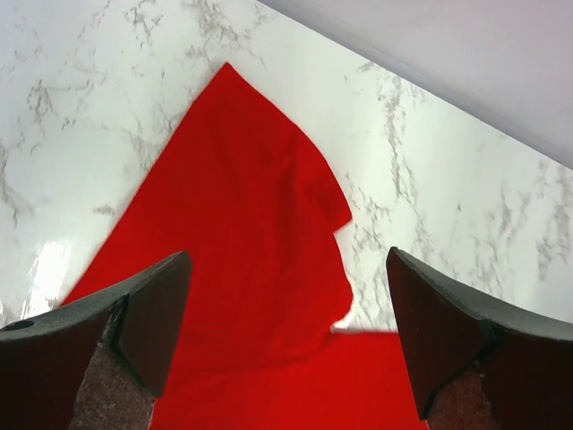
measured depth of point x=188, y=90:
9 inches.
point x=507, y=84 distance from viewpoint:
11 inches.
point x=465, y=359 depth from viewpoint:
3 inches.
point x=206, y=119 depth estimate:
9 inches.
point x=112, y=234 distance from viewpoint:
9 inches.
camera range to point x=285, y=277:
10 inches.
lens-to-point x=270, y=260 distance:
10 inches.
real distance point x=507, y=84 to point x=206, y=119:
10 inches.
